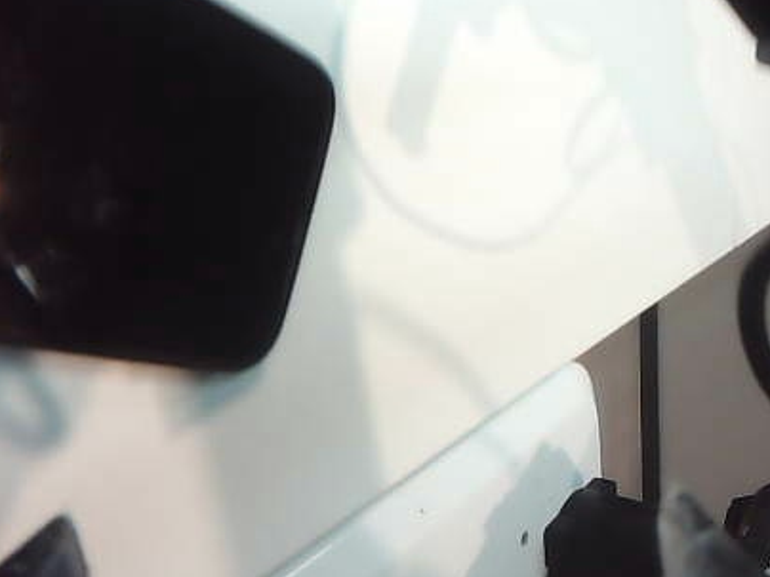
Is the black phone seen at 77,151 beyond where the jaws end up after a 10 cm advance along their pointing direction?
No

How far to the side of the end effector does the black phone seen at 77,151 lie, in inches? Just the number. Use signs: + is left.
2.5

